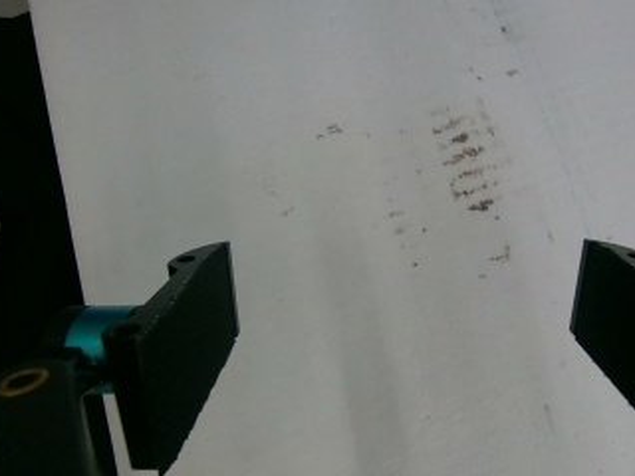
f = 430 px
**So how far away from us is pixel (x=443, y=336) in this picture?**
24.8 cm

**Estimate depth: pixel (x=483, y=318).**
24.9 cm

**How much distance separates the camera from pixel (x=389, y=359)?**
24.6 cm

**What's the distance from my viewpoint to pixel (x=332, y=199)?**
26.3 cm

**Give the depth of pixel (x=243, y=399) relative to the camera.**
24.5 cm

